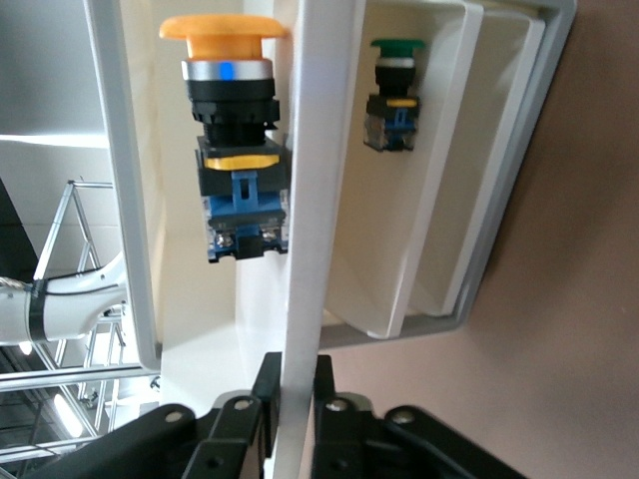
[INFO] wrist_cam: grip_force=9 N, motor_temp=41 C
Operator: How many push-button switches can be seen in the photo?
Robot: There are two push-button switches.
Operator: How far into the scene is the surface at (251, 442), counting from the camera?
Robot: The camera is separated from the surface at (251, 442) by 3.7 in.
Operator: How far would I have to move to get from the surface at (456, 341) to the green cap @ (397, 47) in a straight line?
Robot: The green cap @ (397, 47) lies at a distance from the surface at (456, 341) of about 10.9 in.
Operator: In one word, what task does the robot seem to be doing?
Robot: Grasping
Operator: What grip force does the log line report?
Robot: The log line reports a grip force of 9 N.
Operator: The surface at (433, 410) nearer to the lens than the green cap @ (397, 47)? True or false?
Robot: False.
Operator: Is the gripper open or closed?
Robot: The gripper is closed on a thin white wall.
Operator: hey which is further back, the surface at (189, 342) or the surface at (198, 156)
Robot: Between the surface at (189, 342) and the surface at (198, 156), the more distant from the lens is the surface at (189, 342).
